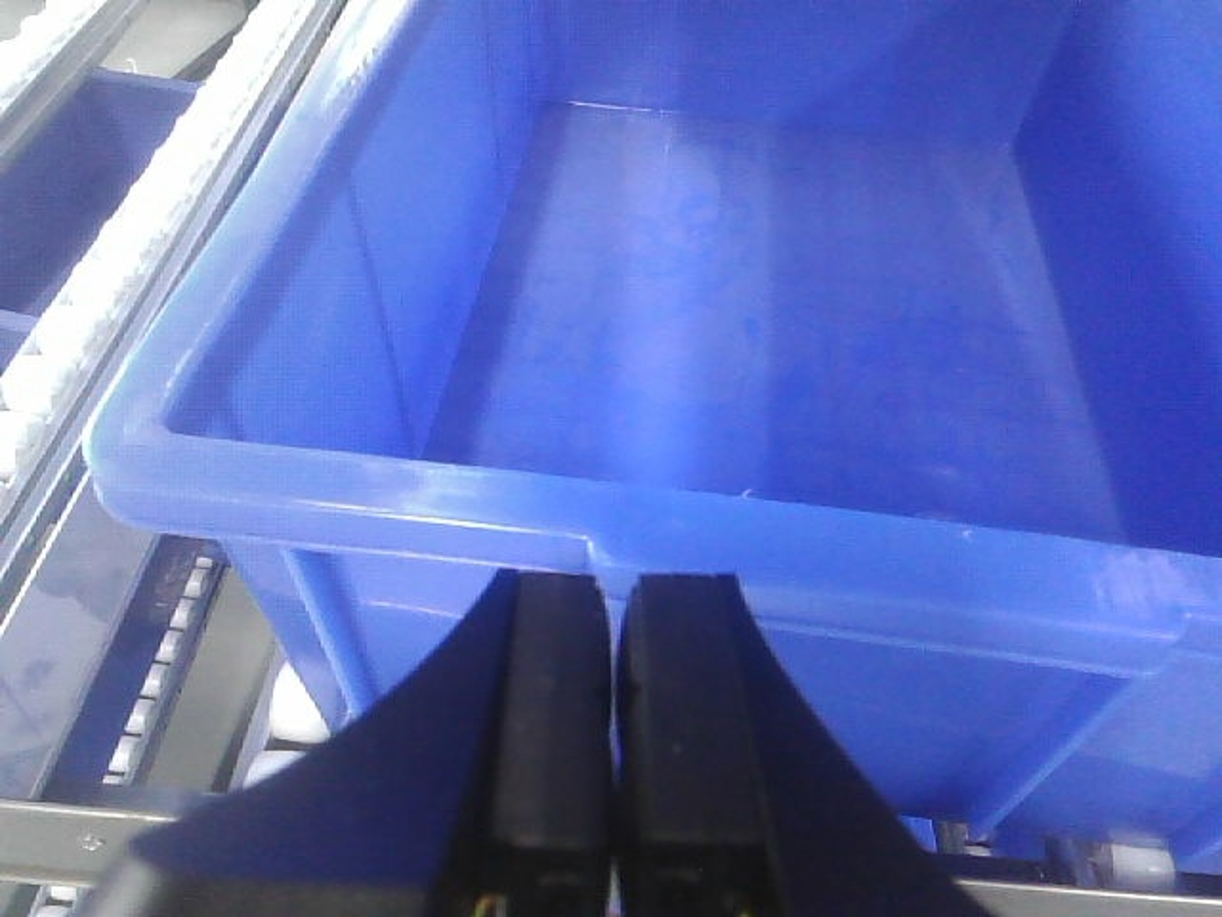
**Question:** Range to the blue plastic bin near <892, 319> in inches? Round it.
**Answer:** 20 inches.

